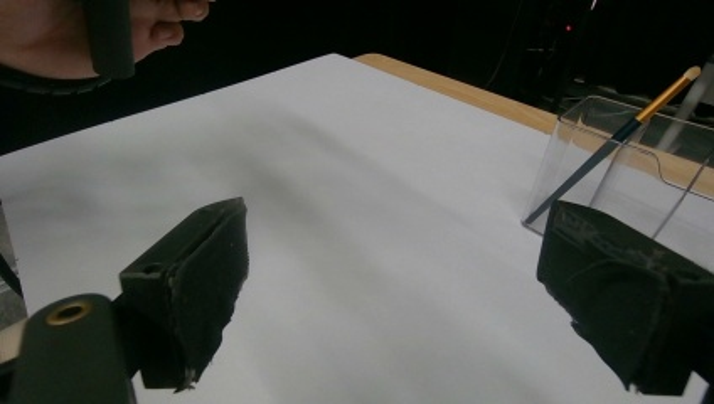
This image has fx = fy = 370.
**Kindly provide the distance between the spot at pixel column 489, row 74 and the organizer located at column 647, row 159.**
141.7 centimeters

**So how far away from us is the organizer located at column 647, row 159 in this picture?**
22.2 centimeters

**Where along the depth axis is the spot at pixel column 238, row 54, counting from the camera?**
101.9 centimeters

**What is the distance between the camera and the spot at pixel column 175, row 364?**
6.5 centimeters

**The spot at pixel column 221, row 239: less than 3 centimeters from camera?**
no

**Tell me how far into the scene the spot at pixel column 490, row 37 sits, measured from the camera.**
139.9 centimeters

